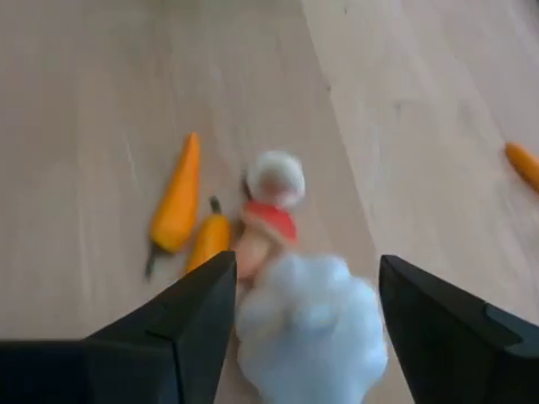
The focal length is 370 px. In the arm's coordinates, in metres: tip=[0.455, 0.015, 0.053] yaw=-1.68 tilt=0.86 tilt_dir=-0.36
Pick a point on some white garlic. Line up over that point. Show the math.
White garlic: at (311, 320)
Spot straight below the gripper: (289, 284)
Offset right in the image: about 0.003 m
Offset up in the image: about -0.014 m
Image right, in the arm's axes = (cos(yaw), sin(yaw)) = (cos(-1.68), sin(-1.68)) = (-0.109, -0.994)
Image up, in the arm's axes = (-sin(yaw), cos(yaw)) = (0.994, -0.109)
Move = offset right * image right + offset up * image up = 0.003 * (-0.109, -0.994) + (-0.014) * (0.994, -0.109) = (-0.014, -0.001) m
Target = tip + move = (0.455, 0.015) + (-0.014, -0.001) = (0.441, 0.014) m
Distance to move = sqrt((-0.014)^2 + (-0.001)^2) = 0.014 m
Lined up already (within 0.02 m)? 0.014 < 0.02, so yes
